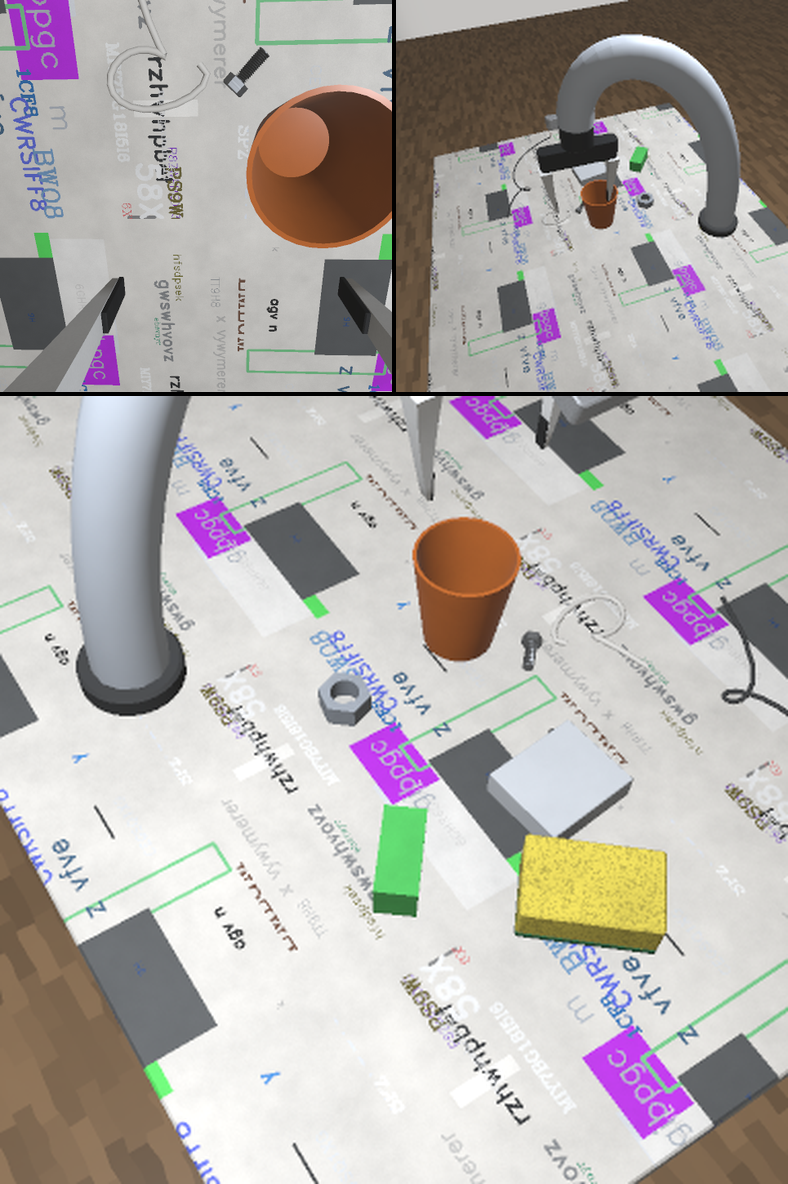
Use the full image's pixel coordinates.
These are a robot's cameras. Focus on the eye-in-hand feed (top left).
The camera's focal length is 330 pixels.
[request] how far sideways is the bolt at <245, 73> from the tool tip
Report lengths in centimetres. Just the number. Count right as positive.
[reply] 1.4
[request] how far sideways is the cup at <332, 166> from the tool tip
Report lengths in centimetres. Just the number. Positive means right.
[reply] 8.1
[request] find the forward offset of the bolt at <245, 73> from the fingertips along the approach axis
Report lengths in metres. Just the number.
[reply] 0.108
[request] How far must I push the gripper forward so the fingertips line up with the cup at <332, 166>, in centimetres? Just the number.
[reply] 9.8
